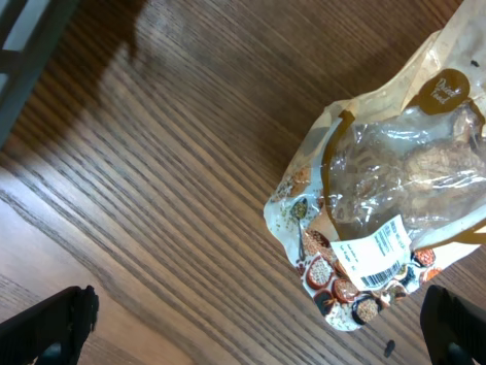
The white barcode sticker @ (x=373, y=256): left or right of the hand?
Right
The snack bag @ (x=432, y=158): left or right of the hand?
Right
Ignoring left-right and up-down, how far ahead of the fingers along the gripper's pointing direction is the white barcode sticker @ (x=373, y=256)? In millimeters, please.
72mm
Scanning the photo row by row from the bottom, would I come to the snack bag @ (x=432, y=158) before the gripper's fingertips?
No
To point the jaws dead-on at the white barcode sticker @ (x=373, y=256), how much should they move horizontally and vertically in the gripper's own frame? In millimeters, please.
Right 62mm, down 39mm
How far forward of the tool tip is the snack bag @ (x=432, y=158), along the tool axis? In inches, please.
3.0in
